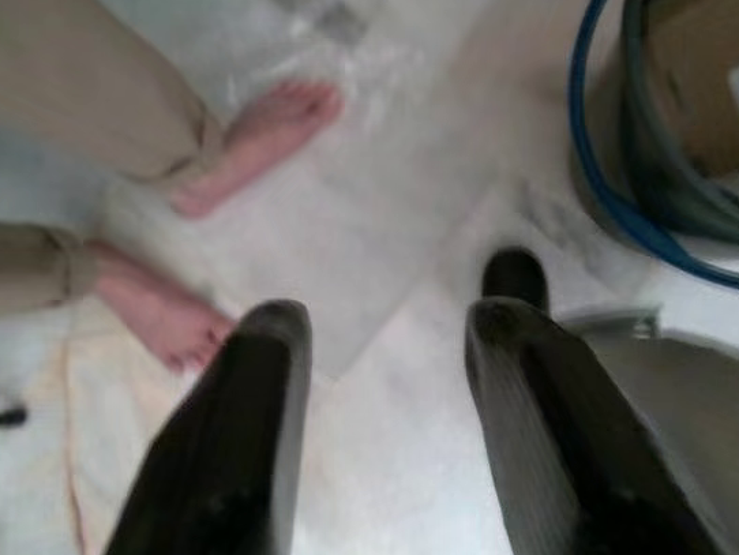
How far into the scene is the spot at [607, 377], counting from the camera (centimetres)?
Approximately 7.1 cm.
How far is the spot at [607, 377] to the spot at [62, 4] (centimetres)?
Best guess: 36.9 cm.
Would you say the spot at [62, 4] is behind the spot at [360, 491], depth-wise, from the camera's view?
No.
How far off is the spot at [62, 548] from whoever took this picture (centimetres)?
67.3 cm or so.
